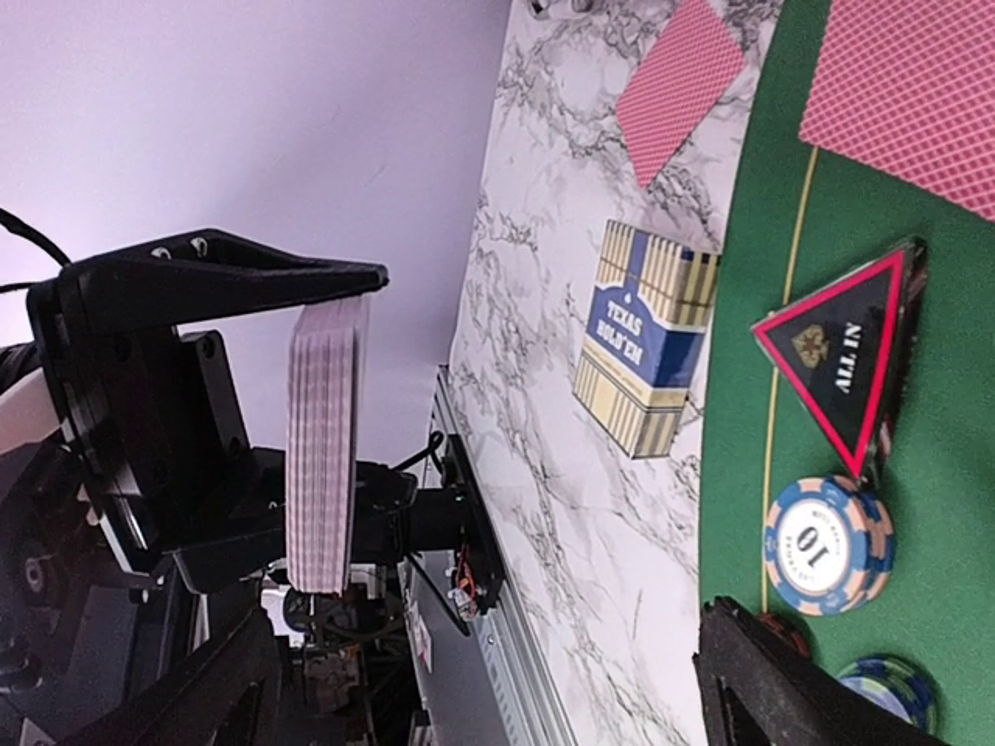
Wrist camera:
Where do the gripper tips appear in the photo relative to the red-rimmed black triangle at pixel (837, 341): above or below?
Below.
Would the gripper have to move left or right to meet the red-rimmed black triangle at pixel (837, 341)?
Right.
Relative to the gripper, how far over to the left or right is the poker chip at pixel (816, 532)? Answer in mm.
Right: 91 millimeters.
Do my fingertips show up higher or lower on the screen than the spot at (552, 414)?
Lower.
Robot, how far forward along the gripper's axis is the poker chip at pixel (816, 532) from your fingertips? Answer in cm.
3.0 centimeters.
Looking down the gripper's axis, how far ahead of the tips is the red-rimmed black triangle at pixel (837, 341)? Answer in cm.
5.5 centimeters.
